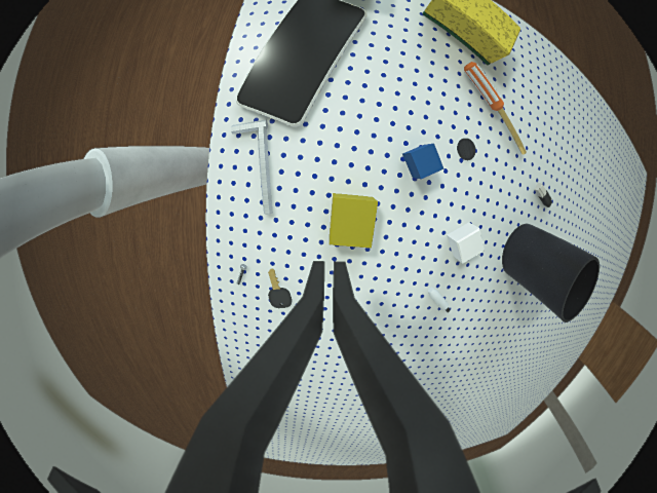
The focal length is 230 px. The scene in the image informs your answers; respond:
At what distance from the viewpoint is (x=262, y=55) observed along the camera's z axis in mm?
152

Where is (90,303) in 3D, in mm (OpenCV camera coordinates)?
(-2044, 490, 1189)

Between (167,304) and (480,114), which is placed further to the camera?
(167,304)

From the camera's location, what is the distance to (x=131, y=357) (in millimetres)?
1383

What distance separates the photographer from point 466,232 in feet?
0.656

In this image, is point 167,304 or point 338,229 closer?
point 338,229

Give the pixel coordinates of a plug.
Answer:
[438, 299]

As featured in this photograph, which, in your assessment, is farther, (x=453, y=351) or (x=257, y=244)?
(x=453, y=351)

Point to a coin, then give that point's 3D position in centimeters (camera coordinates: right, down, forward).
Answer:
[466, 149], at (13.6, -9.5, 18.6)

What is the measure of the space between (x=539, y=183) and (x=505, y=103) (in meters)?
0.103

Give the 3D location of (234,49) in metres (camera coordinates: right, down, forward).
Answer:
(-0.091, -0.190, 0.153)

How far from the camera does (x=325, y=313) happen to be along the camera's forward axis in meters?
0.253

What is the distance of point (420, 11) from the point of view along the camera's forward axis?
13.4 centimetres

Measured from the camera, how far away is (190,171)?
356mm

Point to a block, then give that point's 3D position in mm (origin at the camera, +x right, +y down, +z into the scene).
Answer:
(352, 220), at (20, -22, 190)

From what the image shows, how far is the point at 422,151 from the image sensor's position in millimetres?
169

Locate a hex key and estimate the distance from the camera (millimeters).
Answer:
(262, 158), 187 millimeters

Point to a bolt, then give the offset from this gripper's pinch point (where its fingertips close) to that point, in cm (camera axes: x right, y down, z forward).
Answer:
(242,268), offset (-8.8, 0.7, 11.1)

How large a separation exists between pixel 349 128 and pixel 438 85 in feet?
0.335

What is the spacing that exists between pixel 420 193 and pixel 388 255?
0.226ft

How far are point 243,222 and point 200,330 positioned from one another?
130.4 cm

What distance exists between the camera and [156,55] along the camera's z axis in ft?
2.103
